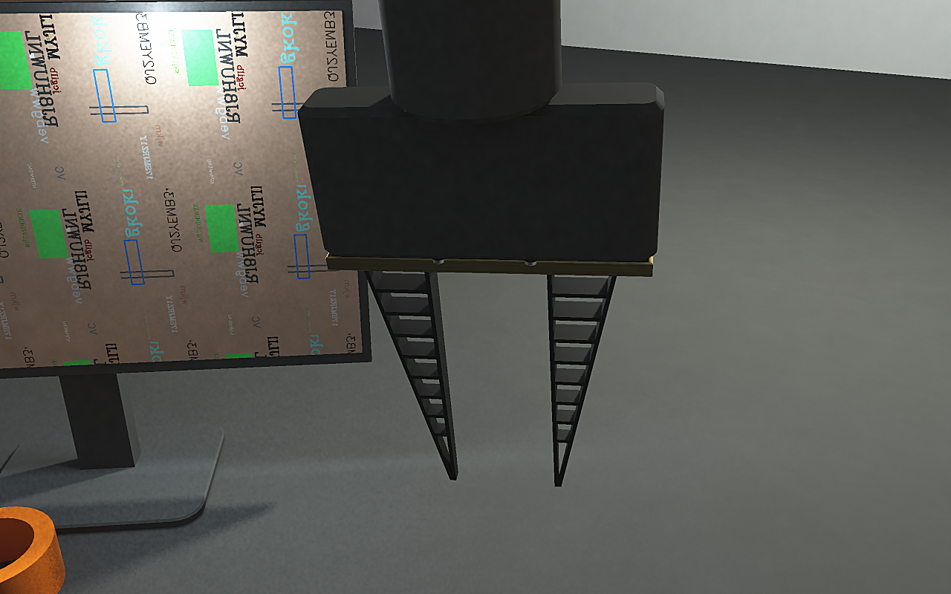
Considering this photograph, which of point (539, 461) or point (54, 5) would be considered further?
point (539, 461)

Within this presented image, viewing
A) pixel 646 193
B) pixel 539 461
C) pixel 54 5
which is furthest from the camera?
pixel 539 461

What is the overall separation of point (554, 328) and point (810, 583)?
0.557m

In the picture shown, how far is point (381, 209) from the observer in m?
0.305

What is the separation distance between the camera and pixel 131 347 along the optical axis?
833 mm

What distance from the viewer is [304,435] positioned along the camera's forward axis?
973mm

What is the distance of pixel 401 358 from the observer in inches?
13.86

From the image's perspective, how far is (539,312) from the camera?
1.263m

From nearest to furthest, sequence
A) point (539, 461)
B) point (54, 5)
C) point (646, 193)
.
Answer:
point (646, 193) < point (54, 5) < point (539, 461)

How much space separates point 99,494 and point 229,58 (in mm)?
452

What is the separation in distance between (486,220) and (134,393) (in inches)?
34.42

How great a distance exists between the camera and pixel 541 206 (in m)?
0.295

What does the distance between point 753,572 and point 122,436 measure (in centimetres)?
63.1

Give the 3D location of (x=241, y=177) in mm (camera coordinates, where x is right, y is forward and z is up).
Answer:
(-210, 774, 108)

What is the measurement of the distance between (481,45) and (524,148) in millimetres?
43

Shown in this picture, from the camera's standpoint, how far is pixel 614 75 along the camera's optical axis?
2985 millimetres

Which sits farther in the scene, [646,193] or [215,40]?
[215,40]

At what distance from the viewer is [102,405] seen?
86.7cm

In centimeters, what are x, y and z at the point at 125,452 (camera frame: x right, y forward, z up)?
(-36.3, 89.3, -16.1)

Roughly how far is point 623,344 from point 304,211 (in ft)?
1.784

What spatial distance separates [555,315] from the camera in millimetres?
328

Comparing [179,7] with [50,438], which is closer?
[179,7]

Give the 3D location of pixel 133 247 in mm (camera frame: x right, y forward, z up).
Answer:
(-315, 791, 45)
